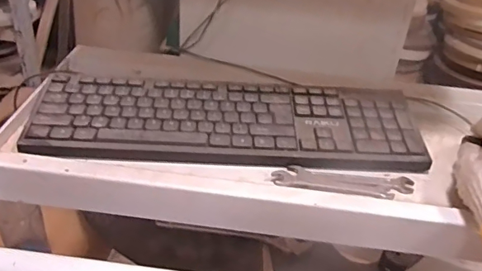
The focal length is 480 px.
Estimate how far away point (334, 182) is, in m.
0.491
